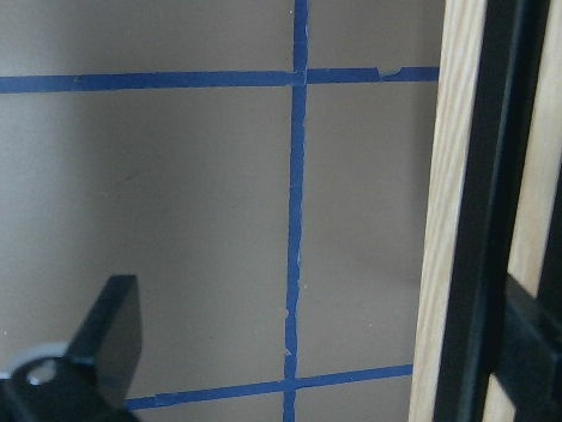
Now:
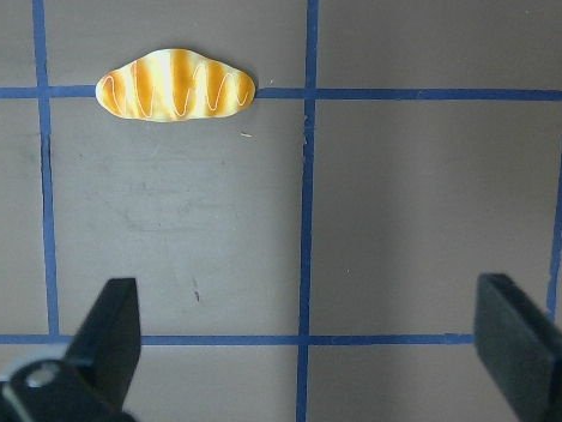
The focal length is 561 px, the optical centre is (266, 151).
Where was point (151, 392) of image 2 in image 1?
out of view
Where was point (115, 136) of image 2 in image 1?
out of view
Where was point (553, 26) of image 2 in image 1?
out of view
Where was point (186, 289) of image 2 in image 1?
out of view
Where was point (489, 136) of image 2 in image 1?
[186, 138]
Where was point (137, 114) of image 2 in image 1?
out of view
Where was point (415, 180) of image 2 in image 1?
[84, 205]
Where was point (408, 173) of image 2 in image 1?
[72, 196]
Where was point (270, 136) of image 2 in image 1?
out of view
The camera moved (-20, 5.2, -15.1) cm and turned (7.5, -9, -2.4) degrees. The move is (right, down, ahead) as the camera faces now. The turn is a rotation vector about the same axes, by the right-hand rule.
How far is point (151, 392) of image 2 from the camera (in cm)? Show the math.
Match in image 1: out of view, so can't triangulate
Estimated depth ≈ 54.7 cm
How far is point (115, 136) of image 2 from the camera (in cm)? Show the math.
Match in image 1: out of view, so can't triangulate
Estimated depth ≈ 50.8 cm
